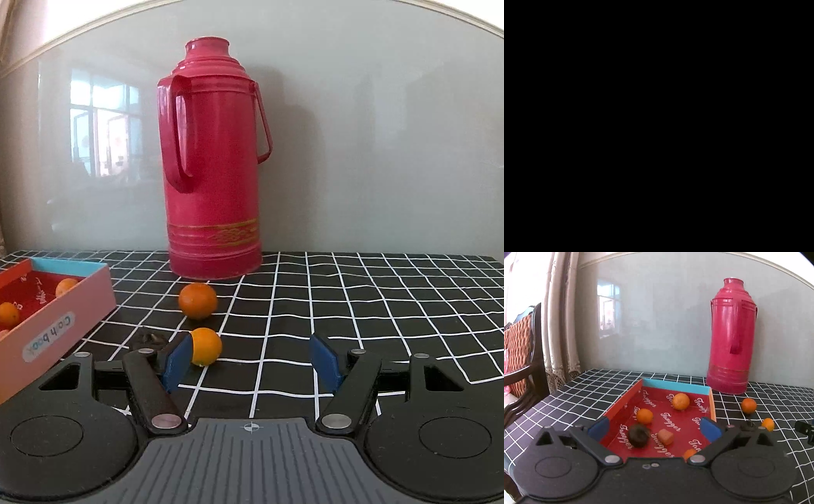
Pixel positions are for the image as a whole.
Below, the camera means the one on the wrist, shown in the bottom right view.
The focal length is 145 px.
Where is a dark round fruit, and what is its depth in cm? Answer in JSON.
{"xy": [638, 435], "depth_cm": 21.4}
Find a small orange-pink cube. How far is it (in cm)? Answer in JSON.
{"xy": [665, 436], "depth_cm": 21.9}
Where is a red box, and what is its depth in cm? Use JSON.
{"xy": [628, 399], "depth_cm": 28.9}
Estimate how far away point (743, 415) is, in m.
0.30
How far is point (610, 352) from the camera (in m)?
0.61
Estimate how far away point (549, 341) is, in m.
0.47
